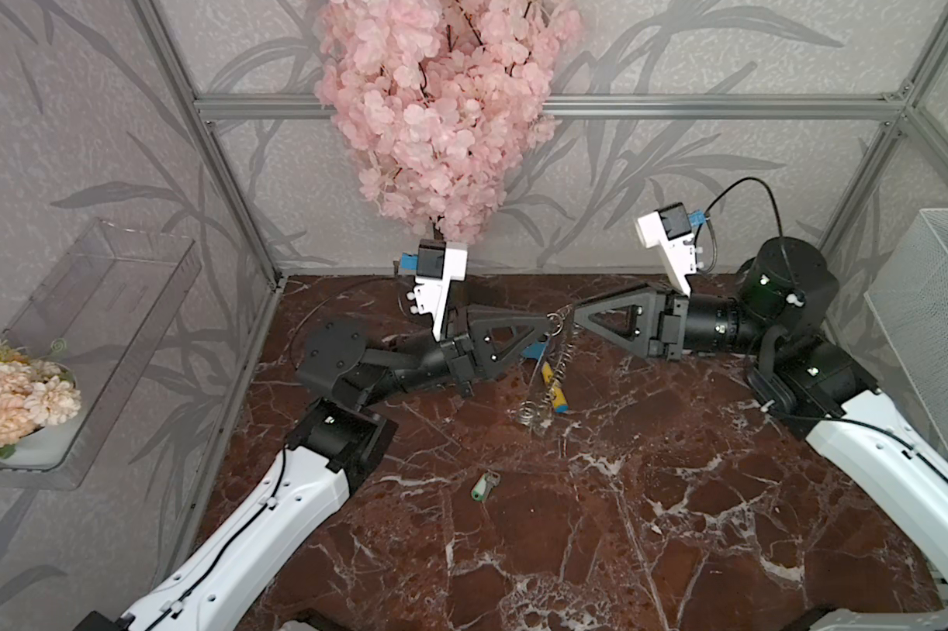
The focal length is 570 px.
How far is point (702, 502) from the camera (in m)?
0.911
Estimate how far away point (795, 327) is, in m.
0.497
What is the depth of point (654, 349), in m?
0.544
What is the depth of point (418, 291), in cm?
55.1
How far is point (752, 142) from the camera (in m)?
1.044
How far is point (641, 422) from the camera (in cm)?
100.2
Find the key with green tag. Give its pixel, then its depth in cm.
(487, 481), 92.9 cm
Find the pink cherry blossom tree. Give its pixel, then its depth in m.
(437, 91), 0.763 m
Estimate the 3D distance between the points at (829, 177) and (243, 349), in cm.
120.7
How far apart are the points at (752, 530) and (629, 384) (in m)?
0.312
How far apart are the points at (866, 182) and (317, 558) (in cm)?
115.0
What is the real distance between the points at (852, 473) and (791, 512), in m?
0.470
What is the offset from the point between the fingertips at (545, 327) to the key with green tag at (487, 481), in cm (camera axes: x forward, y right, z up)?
35.5, -7.8, -25.5
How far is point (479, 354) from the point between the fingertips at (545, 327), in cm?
7.2
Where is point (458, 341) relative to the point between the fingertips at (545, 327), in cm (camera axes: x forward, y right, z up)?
-5.1, -8.3, -1.2
